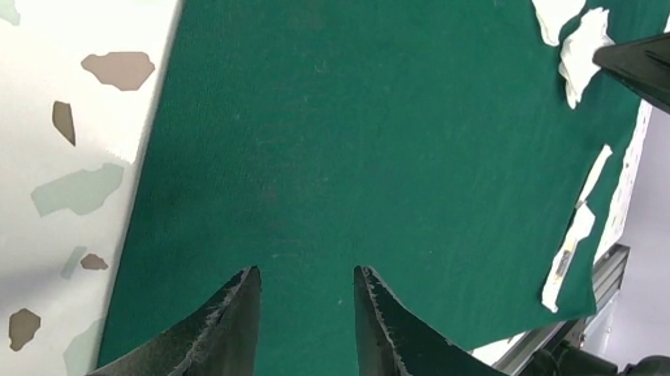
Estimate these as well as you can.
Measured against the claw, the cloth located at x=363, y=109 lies right.
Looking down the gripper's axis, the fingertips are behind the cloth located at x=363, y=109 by 98 millimeters.
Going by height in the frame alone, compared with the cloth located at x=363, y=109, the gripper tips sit lower.
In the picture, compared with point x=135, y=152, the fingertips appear lower.
